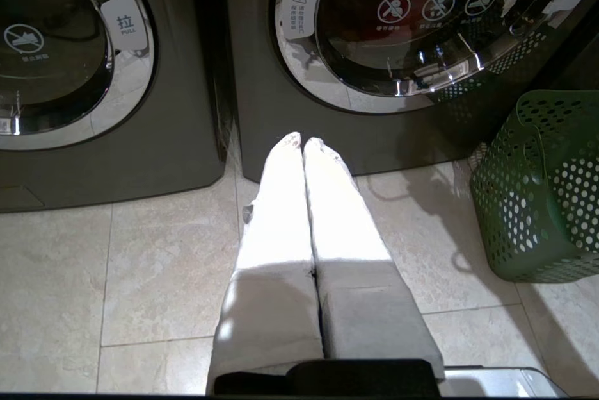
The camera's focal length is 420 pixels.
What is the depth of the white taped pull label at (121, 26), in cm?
66.5
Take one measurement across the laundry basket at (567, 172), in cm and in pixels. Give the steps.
Physical span ≈ 39.7 cm
Opposite edges: (548, 90), (592, 274)
Span in the image = √((592 - 548)² + (274 - 90)²) = 189 px
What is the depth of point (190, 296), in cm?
101.1
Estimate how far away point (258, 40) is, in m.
0.716
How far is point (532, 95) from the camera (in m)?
0.916
